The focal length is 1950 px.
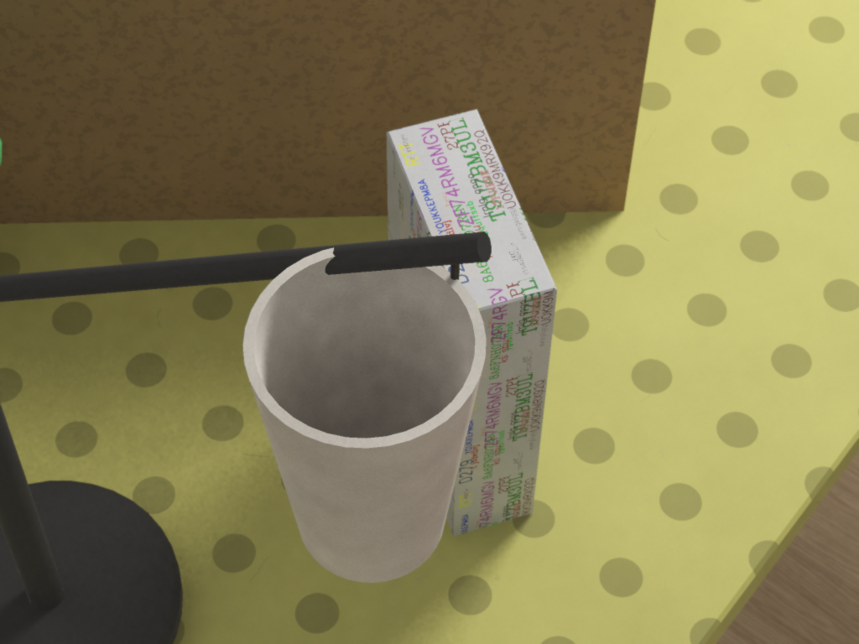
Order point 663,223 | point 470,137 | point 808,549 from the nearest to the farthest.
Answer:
point 470,137, point 663,223, point 808,549

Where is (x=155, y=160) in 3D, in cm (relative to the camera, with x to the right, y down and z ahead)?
(-12.6, -7.4, 89.8)

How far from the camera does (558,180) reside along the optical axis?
3.018 ft

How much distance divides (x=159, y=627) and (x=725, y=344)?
29.0cm

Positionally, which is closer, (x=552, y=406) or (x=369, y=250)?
(x=369, y=250)

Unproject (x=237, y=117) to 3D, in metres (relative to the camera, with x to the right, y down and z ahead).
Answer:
(-0.086, -0.092, 0.874)

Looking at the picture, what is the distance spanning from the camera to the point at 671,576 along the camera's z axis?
2.737 ft

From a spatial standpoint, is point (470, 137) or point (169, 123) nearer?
point (470, 137)

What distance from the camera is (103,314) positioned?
2.973 feet

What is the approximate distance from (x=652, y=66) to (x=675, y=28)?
0.097 feet

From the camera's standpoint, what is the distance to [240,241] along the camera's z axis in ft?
3.051

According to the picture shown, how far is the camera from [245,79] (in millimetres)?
852

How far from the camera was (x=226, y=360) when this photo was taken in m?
0.893

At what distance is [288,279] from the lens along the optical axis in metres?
0.544

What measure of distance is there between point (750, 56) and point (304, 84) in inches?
10.32

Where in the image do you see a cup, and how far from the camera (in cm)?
(366, 387), 59.8 cm

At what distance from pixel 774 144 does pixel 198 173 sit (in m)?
0.285

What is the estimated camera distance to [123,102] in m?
0.863
